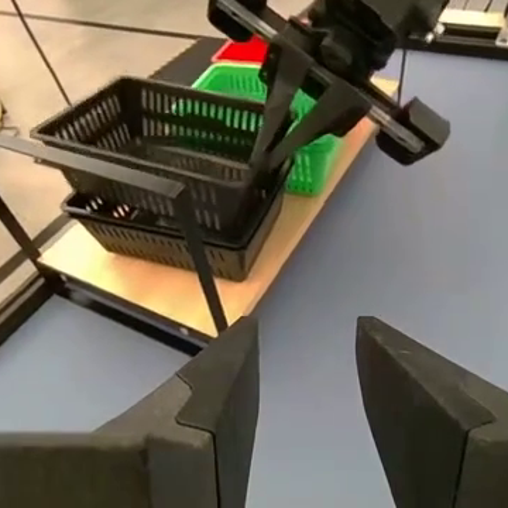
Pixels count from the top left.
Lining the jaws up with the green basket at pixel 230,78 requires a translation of 2 inches left and 3 inches up.
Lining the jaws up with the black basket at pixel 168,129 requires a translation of 4 inches left and 1 inch up.
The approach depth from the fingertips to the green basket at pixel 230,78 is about 17 inches.
